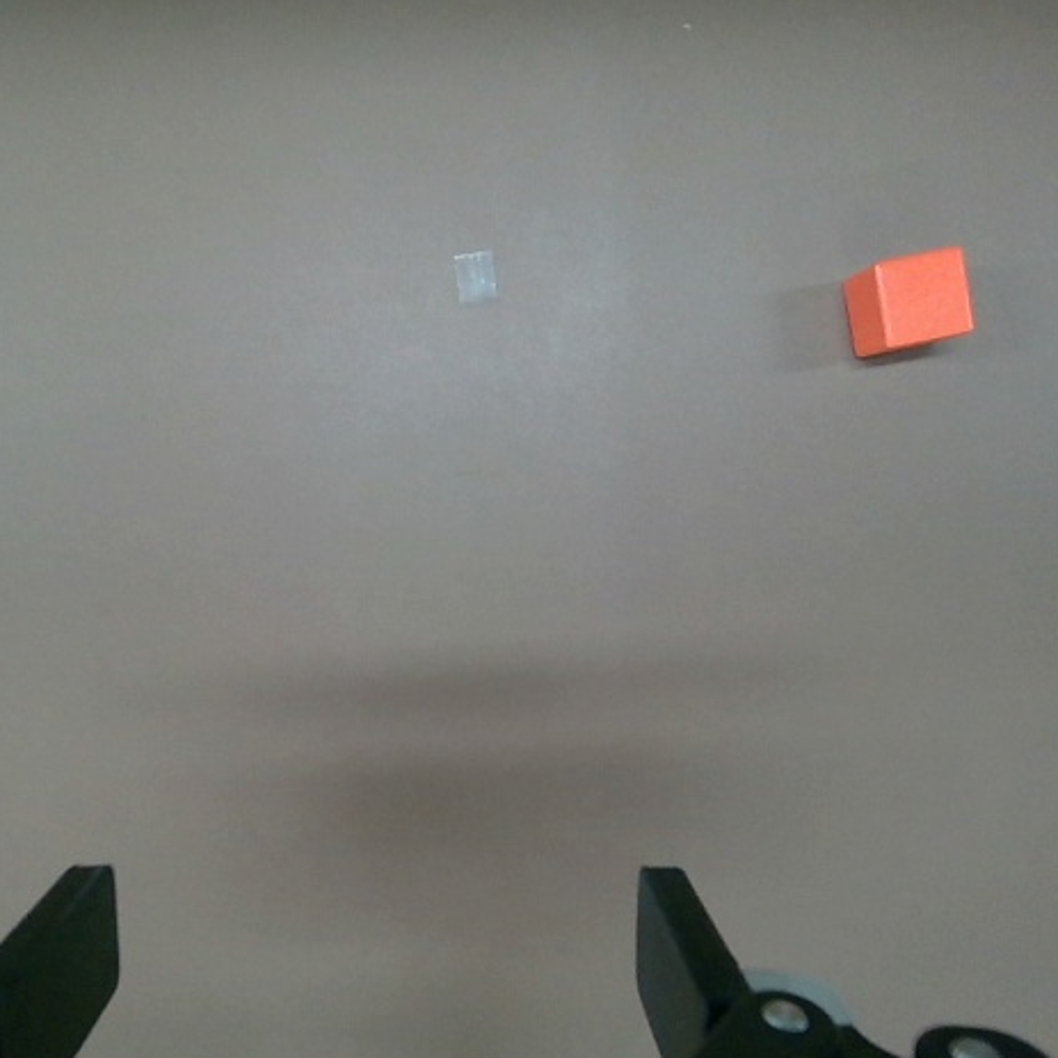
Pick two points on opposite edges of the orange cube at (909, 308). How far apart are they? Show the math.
True span ~ 4.9 cm
Edge pixels: (899, 259), (917, 344)
Span in pixels = sqrt((917 - 899)**2 + (344 - 259)**2) = 87 px
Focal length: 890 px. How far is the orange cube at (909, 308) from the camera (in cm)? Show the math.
Distance from the camera = focal length * true span / span in pixels = 890 * 4.9 / 87 = 50.1 cm
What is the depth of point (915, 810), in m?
0.569
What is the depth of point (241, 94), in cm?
55.4
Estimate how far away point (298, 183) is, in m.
0.557
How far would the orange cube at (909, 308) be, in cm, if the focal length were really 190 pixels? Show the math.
Distance from the camera = focal length * true span / span in pixels = 190 * 4.9 / 87 = 10.7 cm
